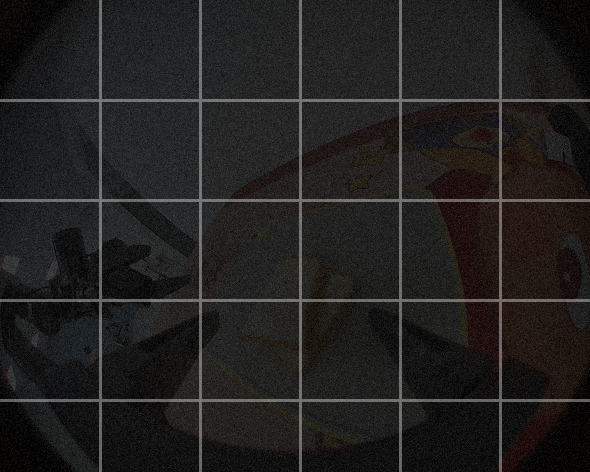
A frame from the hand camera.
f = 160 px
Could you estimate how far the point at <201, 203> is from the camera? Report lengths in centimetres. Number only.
73.6
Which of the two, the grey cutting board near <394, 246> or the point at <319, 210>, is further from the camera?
point at <319, 210>
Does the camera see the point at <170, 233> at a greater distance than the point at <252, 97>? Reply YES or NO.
YES
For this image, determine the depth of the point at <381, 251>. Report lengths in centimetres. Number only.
11.7
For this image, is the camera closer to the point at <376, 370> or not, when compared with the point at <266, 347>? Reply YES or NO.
YES
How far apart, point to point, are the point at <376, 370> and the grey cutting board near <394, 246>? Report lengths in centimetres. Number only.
8.7
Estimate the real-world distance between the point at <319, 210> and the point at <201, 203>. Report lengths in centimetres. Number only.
75.1
